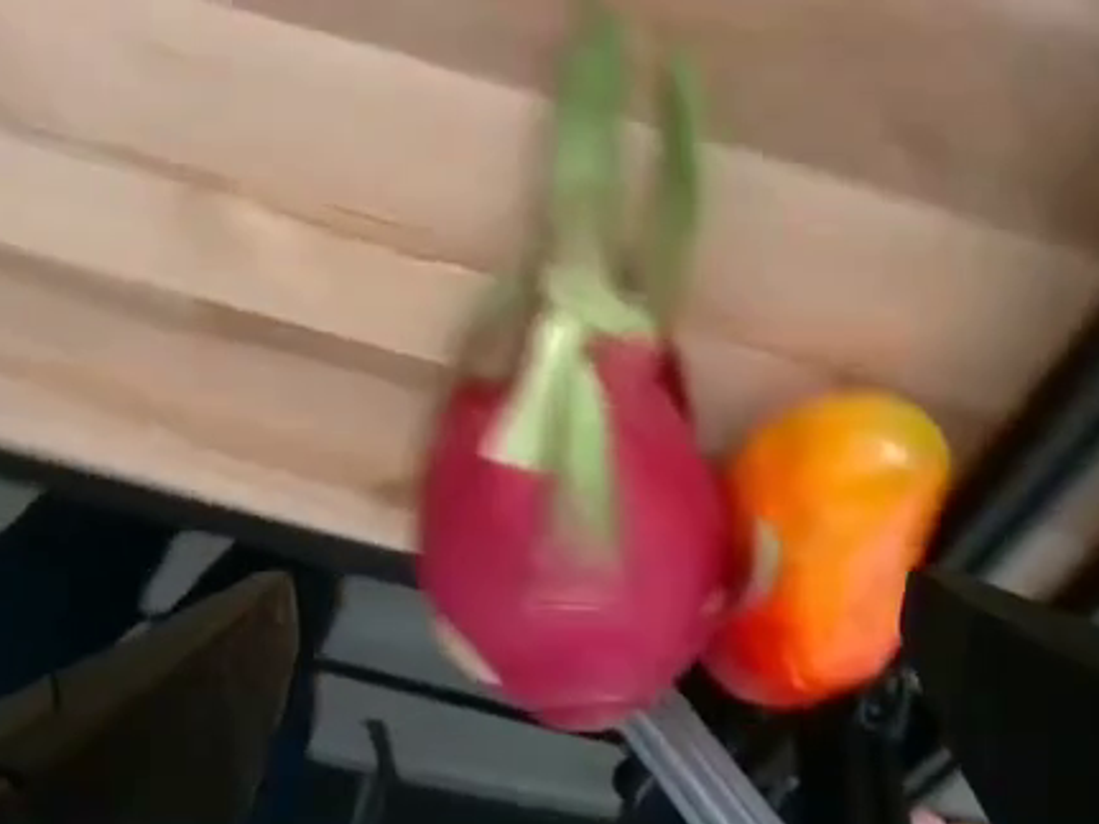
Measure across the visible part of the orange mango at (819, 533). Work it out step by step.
Physical span: about 10.4 cm
Edge pixels: (765, 705), (865, 389)
Apparent span = sqrt((865 - 765)^2 + (705 - 389)^2) = 331 px
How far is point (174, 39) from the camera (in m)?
0.200
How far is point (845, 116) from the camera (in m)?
0.194
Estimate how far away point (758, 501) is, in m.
0.239
